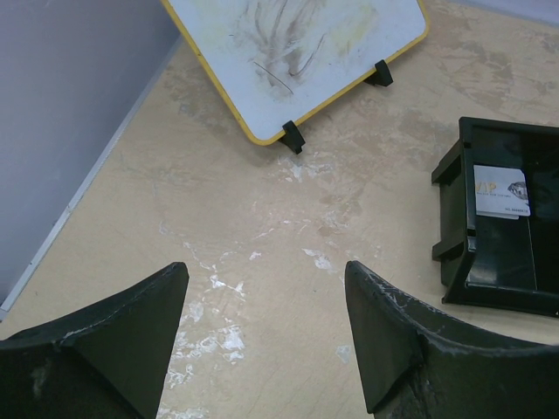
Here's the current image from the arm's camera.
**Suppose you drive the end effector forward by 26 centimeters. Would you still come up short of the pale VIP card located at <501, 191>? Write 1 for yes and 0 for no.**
0

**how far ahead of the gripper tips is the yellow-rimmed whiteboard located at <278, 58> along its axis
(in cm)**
About 30.3 centimeters along the axis.

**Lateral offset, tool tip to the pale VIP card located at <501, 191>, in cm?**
Approximately 25.7 centimeters right.

